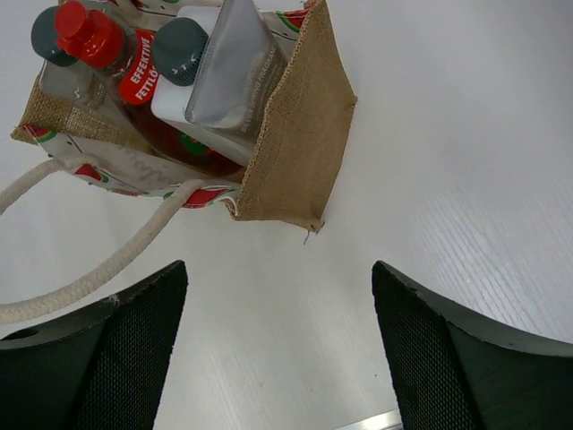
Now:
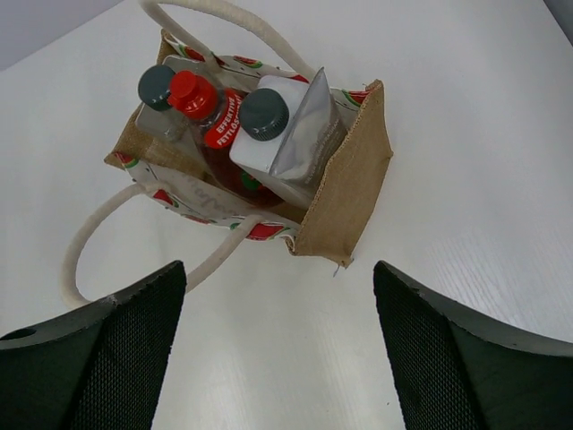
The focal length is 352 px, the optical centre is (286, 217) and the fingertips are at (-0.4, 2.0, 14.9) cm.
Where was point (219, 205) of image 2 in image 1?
[164, 177]
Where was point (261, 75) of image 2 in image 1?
[180, 8]
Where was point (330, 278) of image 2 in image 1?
[301, 245]
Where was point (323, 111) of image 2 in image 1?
[250, 36]
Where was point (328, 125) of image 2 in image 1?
[261, 55]
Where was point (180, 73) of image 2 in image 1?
[65, 6]
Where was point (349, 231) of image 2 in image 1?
[315, 191]
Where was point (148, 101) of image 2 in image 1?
[46, 55]
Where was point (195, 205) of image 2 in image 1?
[132, 179]
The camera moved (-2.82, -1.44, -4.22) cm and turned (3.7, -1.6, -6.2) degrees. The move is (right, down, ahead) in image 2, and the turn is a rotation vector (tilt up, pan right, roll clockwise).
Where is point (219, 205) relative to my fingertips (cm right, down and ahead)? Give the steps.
Match in image 1: (164, 177)
Lens distortion: small
With the camera's turn undone = (164, 177) rotated by (-3.7, 1.6, 6.2) degrees = (179, 188)
Parallax in x = 179 - 219 = -40 px
Pixels from centre = 179 - 286 = -107 px
Depth = (focal length * move right - pixels from centre * move ahead) / parallax = (352 * (-2.82) - (-107) * (-4.22)) / (-40) = (-992.64 - 451.54) / (-40) = -1444.18 / (-40) = 36.1 cm
Right of the camera = (x - centre x) * depth / focal length = (219 - 286) * 36.1 / 352 = -6.9 cm
Down from the camera = (y - centre y) * depth / focal length = (205 - 217) * 36.1 / 352 = -1.2 cm
From the fingertips = (right, down, depth) - fingertips = (-6.9, -1.2, 36.1) - (-0.4, 2.0, 14.9) = (-6.5, -3.2, 21.2) cm
Is that point where the fingertips would close? no
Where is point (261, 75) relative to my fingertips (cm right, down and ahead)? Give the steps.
Match in image 1: (180, 8)
Lens distortion: small
With the camera's turn undone = (180, 8) rotated by (-3.7, 1.6, 6.2) degrees = (215, 30)
Parallax in x = 215 - 261 = -46 px
Pixels from centre = 215 - 286 = -71 px
Depth = (focal length * move right - pixels from centre * move ahead) / parallax = (352 * (-2.82) - (-71) * (-4.22)) / (-46) = (-992.64 - 299.62) / (-46) = -1292.26 / (-46) = 28.1 cm
Right of the camera = (x - centre x) * depth / focal length = (261 - 286) * 28.1 / 352 = -2.0 cm
Down from the camera = (y - centre y) * depth / focal length = (75 - 217) * 28.1 / 352 = -11.3 cm
From the fingertips = (right, down, depth) - fingertips = (-2.0, -11.3, 28.1) - (-0.4, 2.0, 14.9) = (-1.6, -13.3, 13.2) cm
Is that point where the fingertips would close? no
